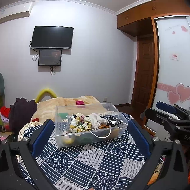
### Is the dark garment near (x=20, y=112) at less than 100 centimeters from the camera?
yes

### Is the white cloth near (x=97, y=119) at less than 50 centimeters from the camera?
yes

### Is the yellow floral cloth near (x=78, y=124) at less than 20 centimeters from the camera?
no

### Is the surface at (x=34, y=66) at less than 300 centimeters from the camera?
yes

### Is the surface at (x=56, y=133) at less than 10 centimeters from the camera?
no

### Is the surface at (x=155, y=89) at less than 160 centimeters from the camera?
yes

